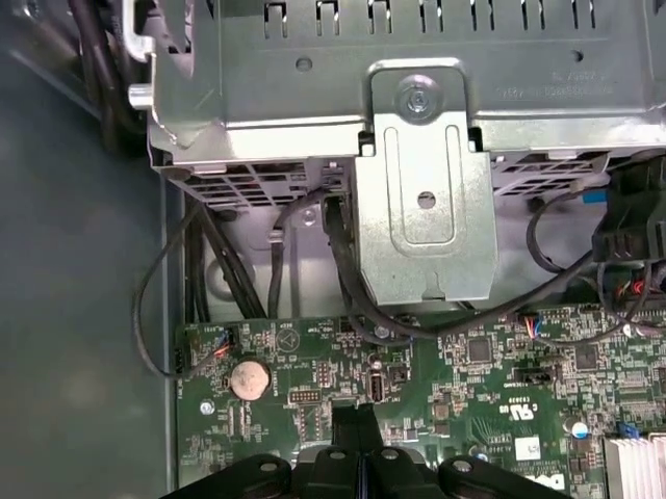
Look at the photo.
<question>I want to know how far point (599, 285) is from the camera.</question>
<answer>8.5 in.</answer>
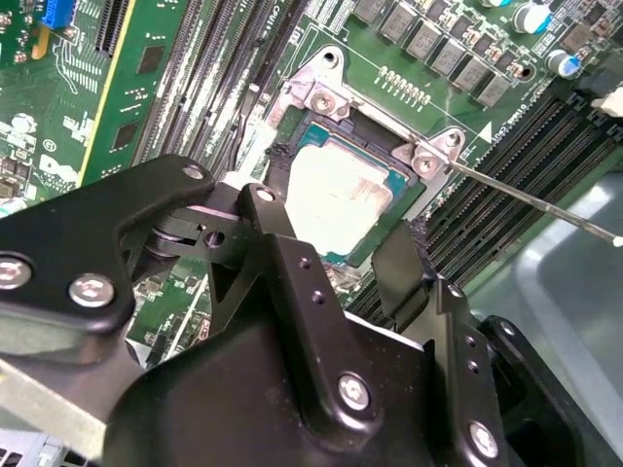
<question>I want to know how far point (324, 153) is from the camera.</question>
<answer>5.8 in.</answer>
